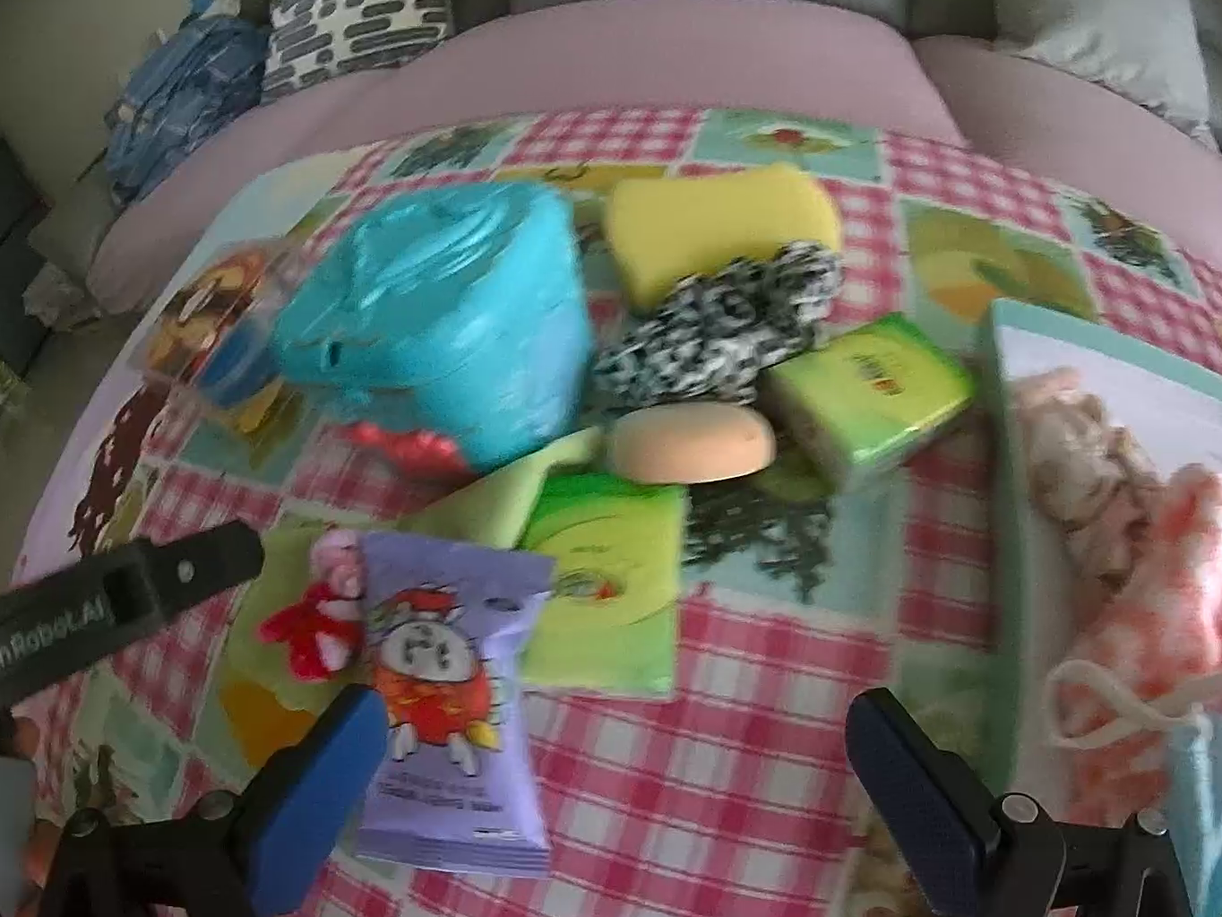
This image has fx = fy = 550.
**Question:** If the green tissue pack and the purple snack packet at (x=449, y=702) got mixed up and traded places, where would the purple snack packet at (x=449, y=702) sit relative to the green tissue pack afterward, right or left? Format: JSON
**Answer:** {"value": "right"}

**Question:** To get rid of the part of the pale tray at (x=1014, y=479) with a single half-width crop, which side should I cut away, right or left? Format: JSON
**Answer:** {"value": "right"}

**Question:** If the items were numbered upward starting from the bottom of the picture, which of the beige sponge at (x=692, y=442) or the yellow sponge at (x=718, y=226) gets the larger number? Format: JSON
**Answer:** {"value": "the yellow sponge"}

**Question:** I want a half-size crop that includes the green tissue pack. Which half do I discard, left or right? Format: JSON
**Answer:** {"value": "left"}

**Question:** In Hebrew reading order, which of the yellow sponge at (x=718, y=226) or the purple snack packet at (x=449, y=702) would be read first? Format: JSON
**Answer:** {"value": "the yellow sponge"}

